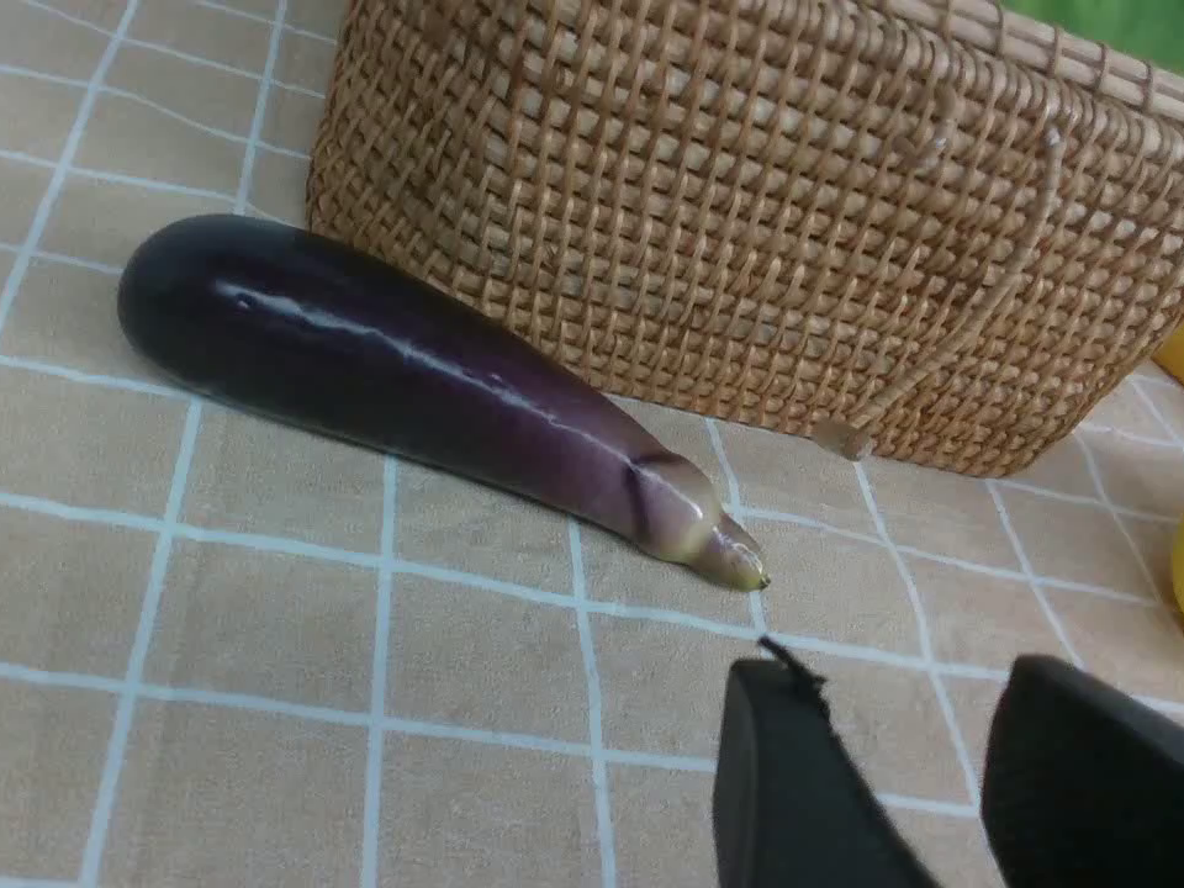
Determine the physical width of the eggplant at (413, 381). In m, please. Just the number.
0.038
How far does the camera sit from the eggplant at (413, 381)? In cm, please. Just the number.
25.0
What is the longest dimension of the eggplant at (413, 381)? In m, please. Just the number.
0.147
